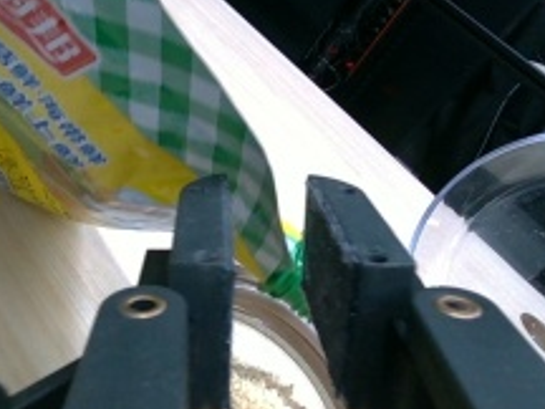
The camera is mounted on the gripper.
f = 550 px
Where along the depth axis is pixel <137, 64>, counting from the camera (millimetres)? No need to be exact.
113 millimetres.
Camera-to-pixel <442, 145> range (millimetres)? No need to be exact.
2138 millimetres.
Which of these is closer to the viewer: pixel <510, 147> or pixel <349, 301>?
Pixel <349, 301>.
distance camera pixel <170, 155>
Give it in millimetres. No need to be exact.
132 millimetres.
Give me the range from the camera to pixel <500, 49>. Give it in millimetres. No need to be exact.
1200 millimetres.
